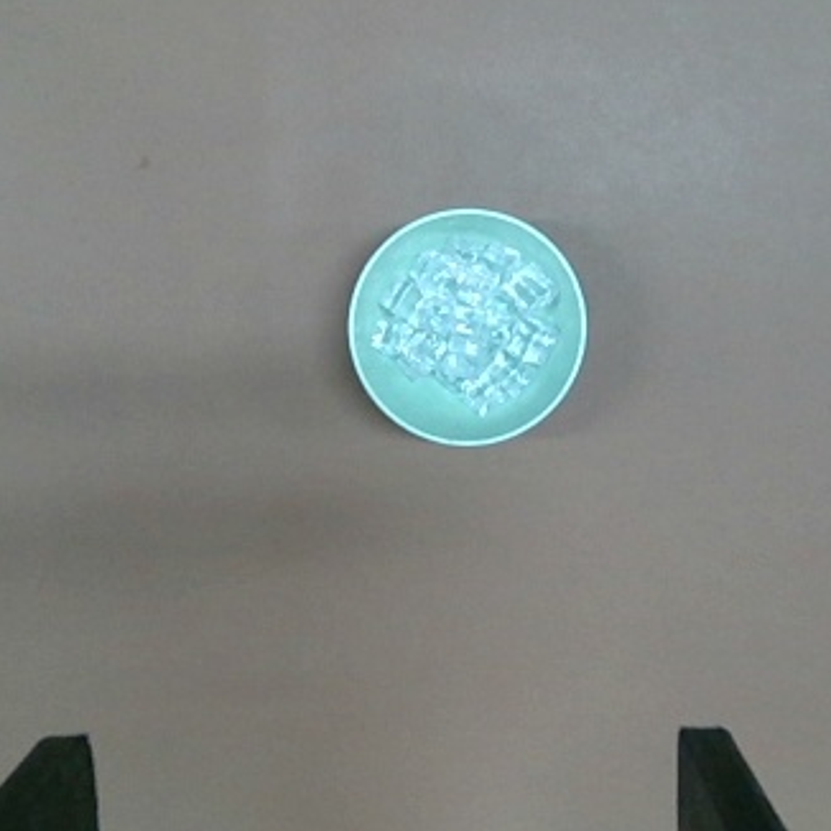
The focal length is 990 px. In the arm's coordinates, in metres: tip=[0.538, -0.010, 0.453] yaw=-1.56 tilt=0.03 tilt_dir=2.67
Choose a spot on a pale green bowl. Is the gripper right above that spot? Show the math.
Pale green bowl: at (426, 409)
Where the gripper would land: (437, 385)
Error right in the picture ≈ -0.006 m
Error up in the picture ≈ -0.012 m
Picture right, in the arm's axes = (cos(yaw), sin(yaw)) = (cos(-1.56), sin(-1.56)) = (0.011, -1.000)
Picture up, in the arm's axes = (-sin(yaw), cos(yaw)) = (1.000, 0.011)
Move = error right × picture right + error up × picture up = -0.006 × (0.011, -1.000) + (-0.012) × (1.000, 0.011) = (-0.012, 0.006) m
Goal = tip + move = (0.538, -0.010) + (-0.012, 0.006) = (0.526, -0.004) m
Distance to move = √((-0.012)² + 0.006²) = 0.013 m
Lined up (within 0.02 m)? 0.013 < 0.02, so yes
